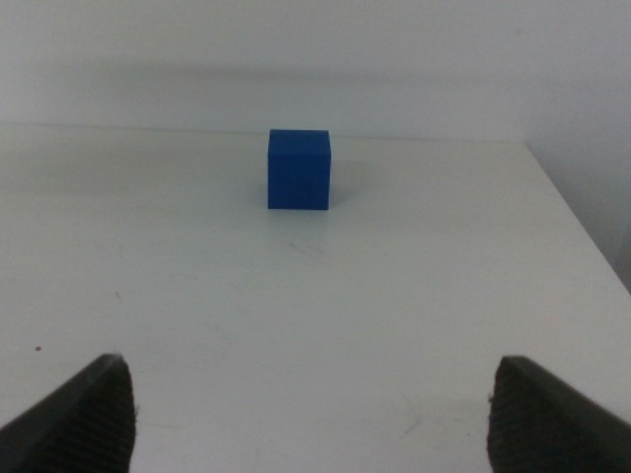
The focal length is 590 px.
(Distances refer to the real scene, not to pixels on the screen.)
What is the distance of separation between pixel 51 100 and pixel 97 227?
0.249 meters

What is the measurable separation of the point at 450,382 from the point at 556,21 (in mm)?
413

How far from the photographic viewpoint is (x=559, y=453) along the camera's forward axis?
3.76 inches

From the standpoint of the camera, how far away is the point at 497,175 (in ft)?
1.885

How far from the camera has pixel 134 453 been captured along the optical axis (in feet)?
0.916

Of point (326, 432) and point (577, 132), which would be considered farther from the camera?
point (577, 132)

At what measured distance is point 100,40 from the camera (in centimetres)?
59.6

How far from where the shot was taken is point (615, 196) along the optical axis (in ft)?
2.229

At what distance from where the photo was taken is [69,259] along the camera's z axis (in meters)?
0.415

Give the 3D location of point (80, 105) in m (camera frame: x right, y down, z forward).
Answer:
(-0.253, -0.141, 0.629)

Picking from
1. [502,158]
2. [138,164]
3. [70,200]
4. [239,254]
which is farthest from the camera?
[502,158]

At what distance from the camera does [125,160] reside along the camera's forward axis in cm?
56.7

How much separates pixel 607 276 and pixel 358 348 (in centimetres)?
20.0

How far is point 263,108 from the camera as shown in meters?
0.631

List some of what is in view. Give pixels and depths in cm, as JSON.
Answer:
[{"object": "blue cube", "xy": [300, 170], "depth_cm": 47.4}]

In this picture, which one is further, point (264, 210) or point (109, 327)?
point (264, 210)

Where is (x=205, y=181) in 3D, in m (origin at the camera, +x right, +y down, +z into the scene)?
(-0.100, -0.050, 0.535)

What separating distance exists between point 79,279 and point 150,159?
0.204m
